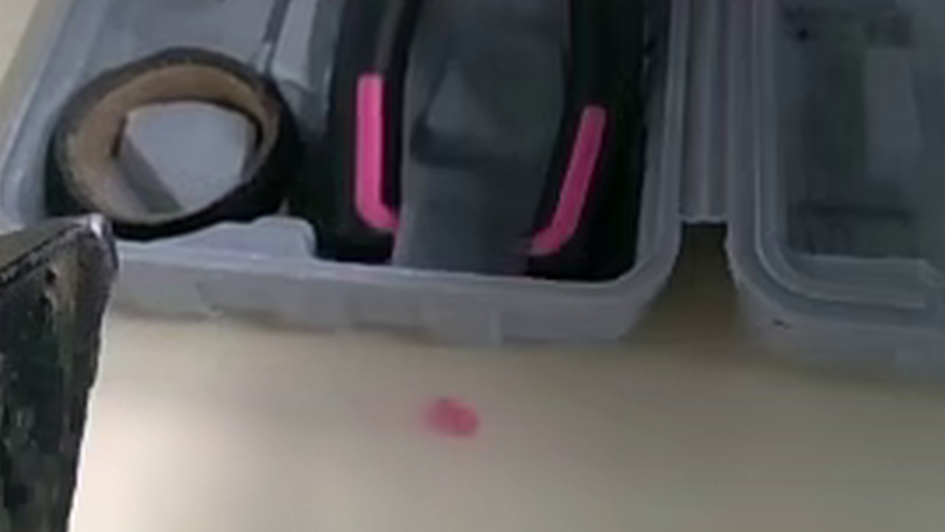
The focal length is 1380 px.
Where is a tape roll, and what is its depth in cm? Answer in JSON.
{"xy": [85, 183], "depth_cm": 23.3}
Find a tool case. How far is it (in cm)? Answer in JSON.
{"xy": [873, 78], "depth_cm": 24.9}
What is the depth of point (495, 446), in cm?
21.4
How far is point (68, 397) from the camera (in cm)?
9.2
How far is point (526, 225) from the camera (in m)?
0.230
